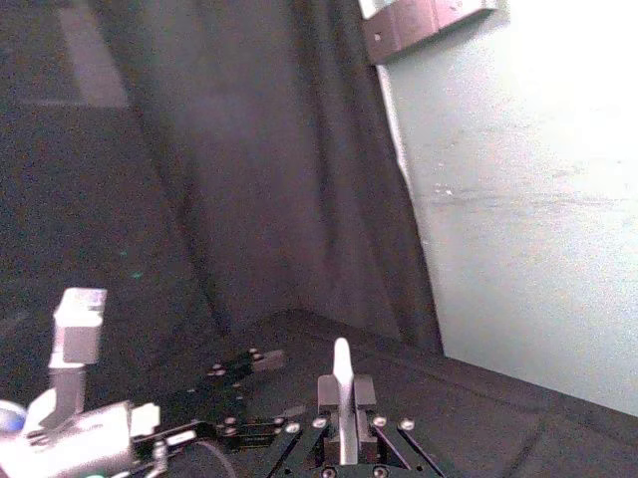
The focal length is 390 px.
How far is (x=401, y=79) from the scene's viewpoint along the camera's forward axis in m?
0.810

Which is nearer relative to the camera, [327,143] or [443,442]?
[443,442]

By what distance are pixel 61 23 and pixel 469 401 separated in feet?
2.672

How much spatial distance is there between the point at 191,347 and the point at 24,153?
1.493 feet

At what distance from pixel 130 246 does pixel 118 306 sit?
113 mm

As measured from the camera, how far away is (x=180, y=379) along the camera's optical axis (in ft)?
2.304

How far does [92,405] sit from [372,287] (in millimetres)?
611

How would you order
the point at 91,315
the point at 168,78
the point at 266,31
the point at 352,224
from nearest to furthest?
the point at 91,315
the point at 168,78
the point at 266,31
the point at 352,224

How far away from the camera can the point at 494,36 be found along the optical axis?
0.642 metres

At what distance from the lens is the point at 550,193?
2.143 feet

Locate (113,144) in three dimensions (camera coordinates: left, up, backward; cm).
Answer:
(36.0, 16.6, -68.4)

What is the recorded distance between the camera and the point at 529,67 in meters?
0.616

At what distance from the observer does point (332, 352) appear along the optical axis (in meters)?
0.644

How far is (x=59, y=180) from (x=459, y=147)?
719 mm

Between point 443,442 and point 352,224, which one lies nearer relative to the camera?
point 443,442

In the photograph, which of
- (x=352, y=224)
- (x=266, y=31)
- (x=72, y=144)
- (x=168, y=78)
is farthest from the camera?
(x=352, y=224)

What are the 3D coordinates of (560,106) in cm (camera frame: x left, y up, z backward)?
(-37.4, 20.7, -60.1)

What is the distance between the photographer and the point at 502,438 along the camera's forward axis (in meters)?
0.390

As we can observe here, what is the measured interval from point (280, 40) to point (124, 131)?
35.1 centimetres

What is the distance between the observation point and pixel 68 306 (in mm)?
263

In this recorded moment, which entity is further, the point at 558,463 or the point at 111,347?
the point at 111,347

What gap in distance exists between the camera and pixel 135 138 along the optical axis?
0.700m

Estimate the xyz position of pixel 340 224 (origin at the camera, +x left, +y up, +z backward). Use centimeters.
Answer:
(-4.9, 3.4, -88.2)
